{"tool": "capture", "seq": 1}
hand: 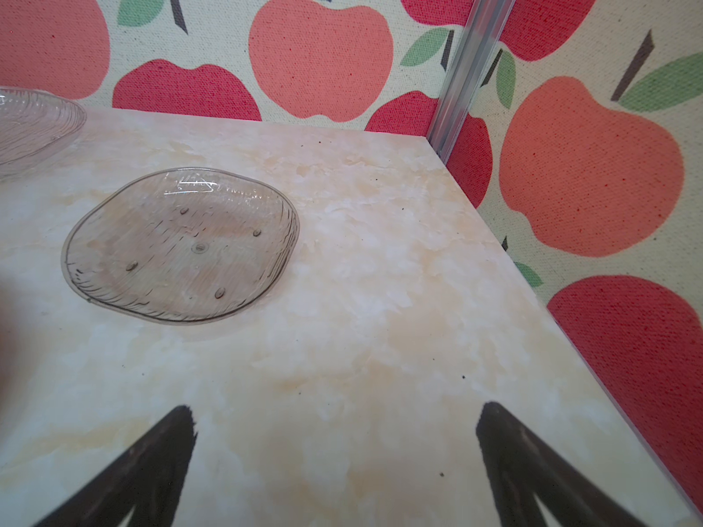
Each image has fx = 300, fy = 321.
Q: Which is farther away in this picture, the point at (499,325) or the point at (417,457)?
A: The point at (499,325)
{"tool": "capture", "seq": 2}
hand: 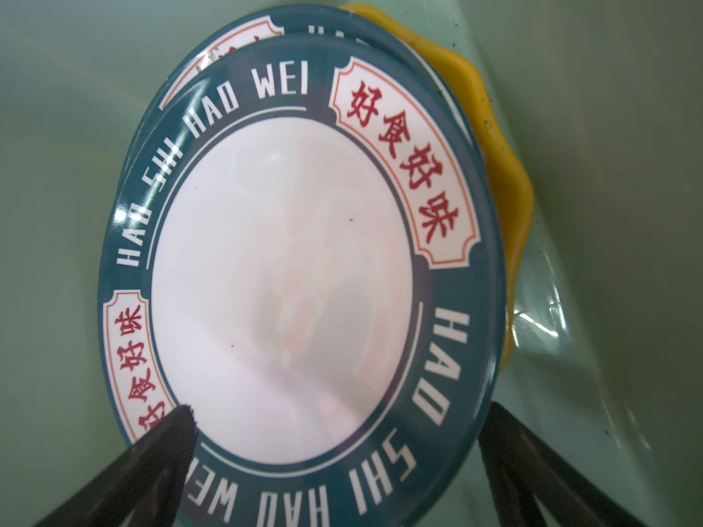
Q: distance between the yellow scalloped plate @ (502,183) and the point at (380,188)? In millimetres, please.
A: 42 millimetres
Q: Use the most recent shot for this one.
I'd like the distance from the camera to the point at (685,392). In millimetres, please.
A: 108 millimetres
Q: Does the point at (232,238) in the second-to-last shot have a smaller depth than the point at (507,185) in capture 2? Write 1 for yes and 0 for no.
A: 0
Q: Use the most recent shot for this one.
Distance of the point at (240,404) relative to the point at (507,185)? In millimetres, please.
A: 127 millimetres
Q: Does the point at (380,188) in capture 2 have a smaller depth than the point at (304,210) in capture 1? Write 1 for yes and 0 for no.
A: 1
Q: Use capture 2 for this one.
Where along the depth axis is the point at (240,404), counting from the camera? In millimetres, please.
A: 120 millimetres
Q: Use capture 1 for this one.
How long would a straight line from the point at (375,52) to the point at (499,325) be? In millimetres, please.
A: 352 millimetres
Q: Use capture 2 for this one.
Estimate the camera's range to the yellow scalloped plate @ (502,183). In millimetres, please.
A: 104 millimetres
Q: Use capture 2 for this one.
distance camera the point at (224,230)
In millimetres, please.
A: 129 millimetres
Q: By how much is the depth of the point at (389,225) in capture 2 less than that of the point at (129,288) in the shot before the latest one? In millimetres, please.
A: 89 millimetres
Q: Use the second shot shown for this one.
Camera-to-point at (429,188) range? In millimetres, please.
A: 93 millimetres
